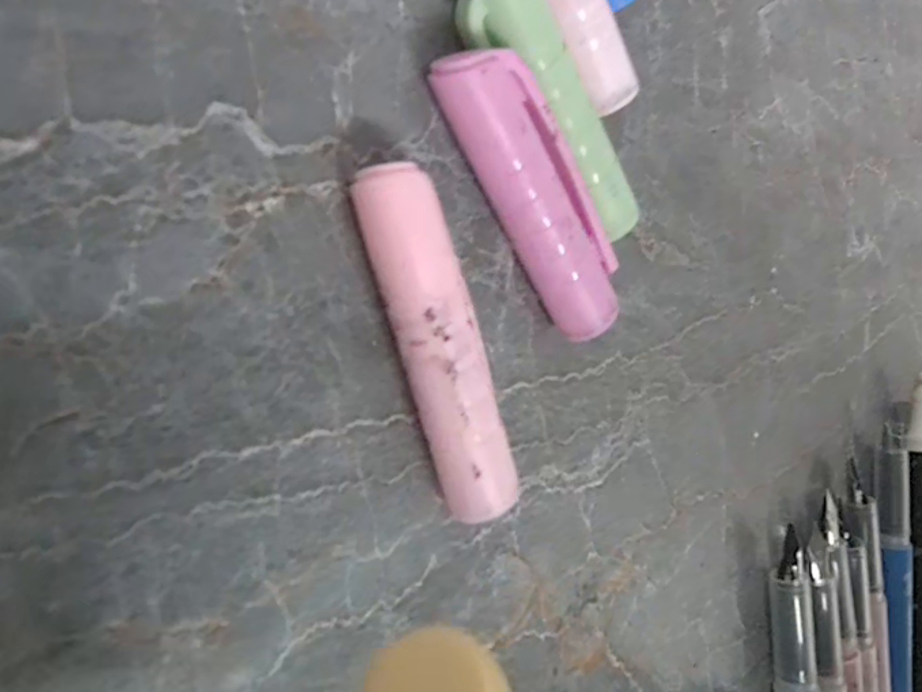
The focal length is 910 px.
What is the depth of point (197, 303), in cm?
12.1
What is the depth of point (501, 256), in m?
0.169
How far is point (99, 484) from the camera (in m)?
0.110
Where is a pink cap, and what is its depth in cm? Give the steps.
Pixel: (395, 196)
Opposite edges: (384, 164), (494, 518)
Size in pixels = sqrt((494 - 384)^2 + (518 - 164)^2) = 371 px
True size: about 5.7 cm
Distance from the camera = focal length * true size / size in pixels = 910 * 5.7 / 371 = 14.0 cm
